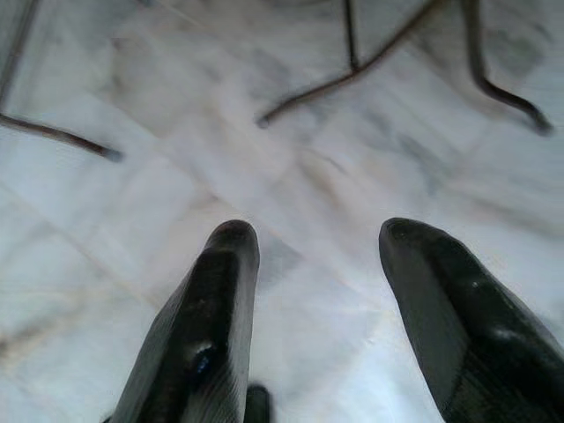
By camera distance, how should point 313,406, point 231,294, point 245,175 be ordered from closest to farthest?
1. point 231,294
2. point 313,406
3. point 245,175

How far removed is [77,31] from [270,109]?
1.872ft

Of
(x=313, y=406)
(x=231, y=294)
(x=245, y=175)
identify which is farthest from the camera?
(x=245, y=175)

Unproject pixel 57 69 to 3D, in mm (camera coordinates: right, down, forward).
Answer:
(-564, -349, 888)

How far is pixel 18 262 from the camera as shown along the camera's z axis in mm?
771

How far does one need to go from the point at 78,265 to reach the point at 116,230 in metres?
0.106

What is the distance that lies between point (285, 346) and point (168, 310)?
64.2 cm

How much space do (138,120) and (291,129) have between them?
0.360 m

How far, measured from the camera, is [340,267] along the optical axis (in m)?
0.705

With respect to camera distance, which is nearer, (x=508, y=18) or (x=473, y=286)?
(x=473, y=286)

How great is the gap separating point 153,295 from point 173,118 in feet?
1.328

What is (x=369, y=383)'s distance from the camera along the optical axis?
0.635 meters

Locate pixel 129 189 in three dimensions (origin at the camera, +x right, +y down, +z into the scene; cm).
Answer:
(-34.3, -4.3, 79.5)

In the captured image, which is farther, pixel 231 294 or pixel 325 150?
pixel 325 150

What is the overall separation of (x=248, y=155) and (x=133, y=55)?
0.412m

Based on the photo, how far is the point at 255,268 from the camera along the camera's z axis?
0.095 m

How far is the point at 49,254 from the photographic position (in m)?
0.771

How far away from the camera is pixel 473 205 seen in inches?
30.52

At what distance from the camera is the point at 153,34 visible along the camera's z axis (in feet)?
3.004

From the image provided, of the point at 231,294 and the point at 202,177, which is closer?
the point at 231,294

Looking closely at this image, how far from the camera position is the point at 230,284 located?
2.57 inches

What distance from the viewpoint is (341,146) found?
2.633 feet

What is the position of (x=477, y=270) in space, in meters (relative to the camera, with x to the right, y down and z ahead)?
(0.037, 0.012, 0.067)
